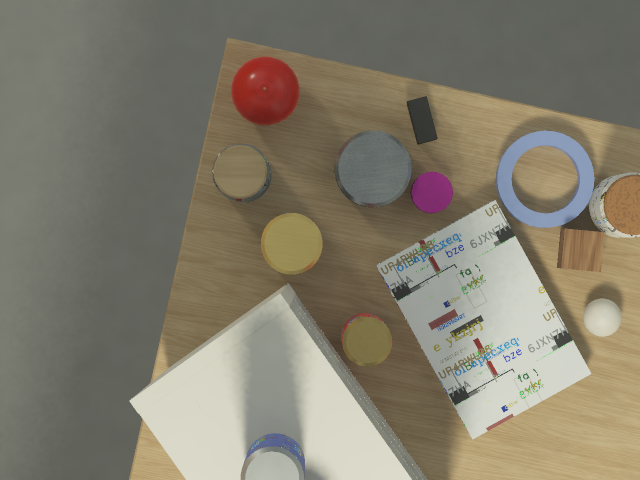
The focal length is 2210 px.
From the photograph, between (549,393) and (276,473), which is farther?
(549,393)

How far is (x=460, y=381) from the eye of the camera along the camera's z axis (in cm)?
243.6

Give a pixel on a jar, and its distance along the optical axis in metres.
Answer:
(241, 173), 2.352 metres

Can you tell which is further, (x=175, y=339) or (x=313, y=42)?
(x=313, y=42)

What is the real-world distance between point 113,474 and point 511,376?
44.66 inches

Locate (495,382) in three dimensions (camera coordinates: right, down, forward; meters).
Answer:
(0.194, 0.157, 2.436)

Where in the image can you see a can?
(366, 339)

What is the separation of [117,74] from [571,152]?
114.6 cm

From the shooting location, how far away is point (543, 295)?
2436mm

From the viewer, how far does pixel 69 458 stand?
134.47 inches

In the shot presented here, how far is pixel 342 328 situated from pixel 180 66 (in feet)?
3.417

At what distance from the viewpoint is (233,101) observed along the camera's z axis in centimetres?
242.8

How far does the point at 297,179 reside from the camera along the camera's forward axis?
97.31 inches

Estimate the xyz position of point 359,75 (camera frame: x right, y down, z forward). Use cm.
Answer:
(4.4, -18.4, 247.2)

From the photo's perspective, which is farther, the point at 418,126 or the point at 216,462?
the point at 418,126

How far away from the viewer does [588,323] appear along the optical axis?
2439 mm

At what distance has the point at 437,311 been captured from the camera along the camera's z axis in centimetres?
243.6

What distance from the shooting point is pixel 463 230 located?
7.992 feet

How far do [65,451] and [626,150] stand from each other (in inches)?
50.06
